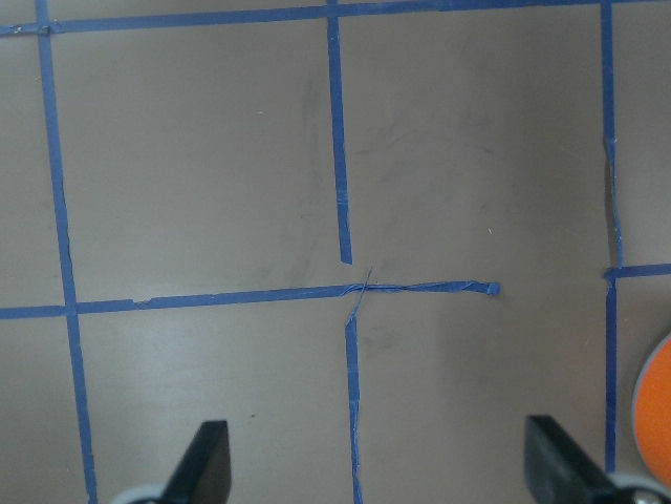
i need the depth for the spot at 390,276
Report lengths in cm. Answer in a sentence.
In camera coordinates, the spot at 390,276 has a depth of 43.2 centimeters.
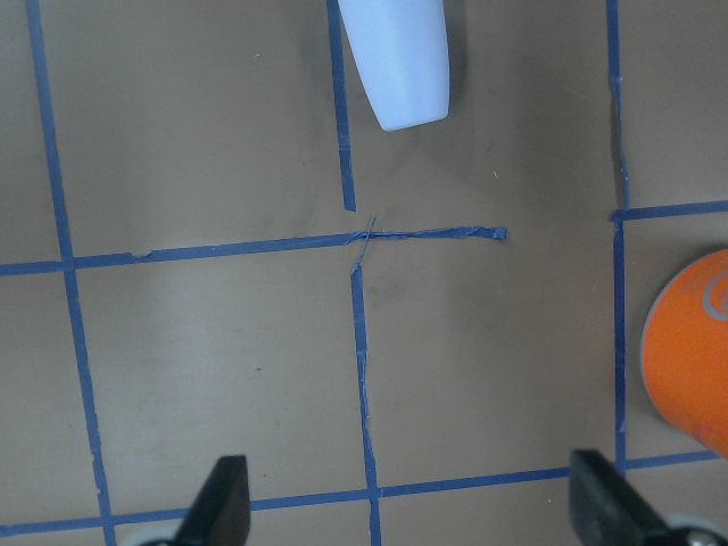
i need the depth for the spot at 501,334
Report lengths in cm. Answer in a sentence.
In camera coordinates, the spot at 501,334 has a depth of 47.7 centimeters.
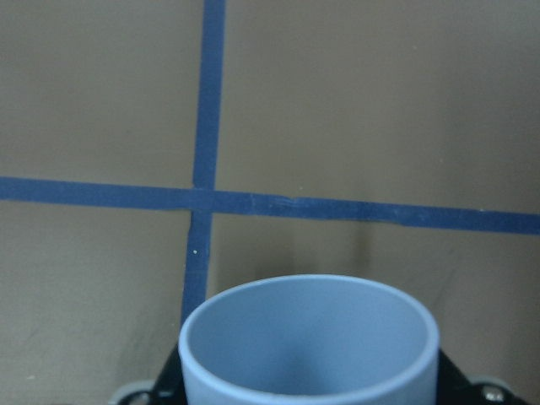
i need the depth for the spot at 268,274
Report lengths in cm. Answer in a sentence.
In camera coordinates, the spot at 268,274 has a depth of 17.7 centimeters.
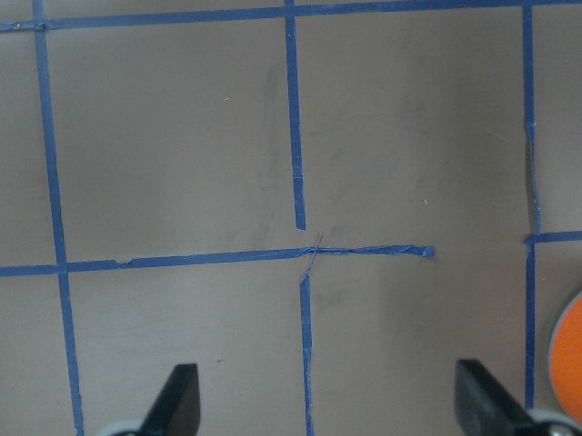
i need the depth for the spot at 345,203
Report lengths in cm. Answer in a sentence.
In camera coordinates, the spot at 345,203 has a depth of 42.9 centimeters.
